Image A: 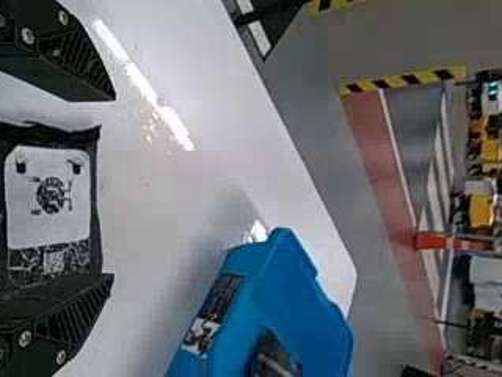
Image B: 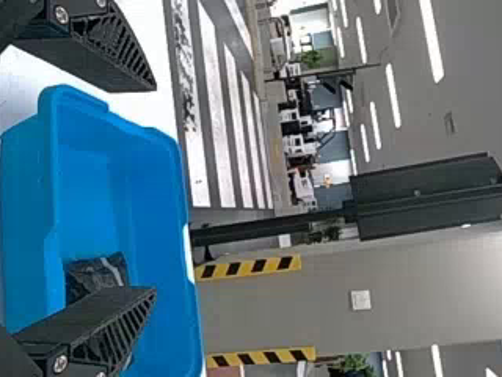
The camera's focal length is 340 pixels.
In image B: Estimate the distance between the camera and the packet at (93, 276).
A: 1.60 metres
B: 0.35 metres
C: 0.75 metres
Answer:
B: 0.35 metres
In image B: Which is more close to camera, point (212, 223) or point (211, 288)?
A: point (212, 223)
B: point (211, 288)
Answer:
B: point (211, 288)
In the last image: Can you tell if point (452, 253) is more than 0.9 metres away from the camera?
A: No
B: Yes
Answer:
B: Yes
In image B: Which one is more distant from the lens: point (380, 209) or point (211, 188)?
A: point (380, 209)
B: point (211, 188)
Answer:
B: point (211, 188)
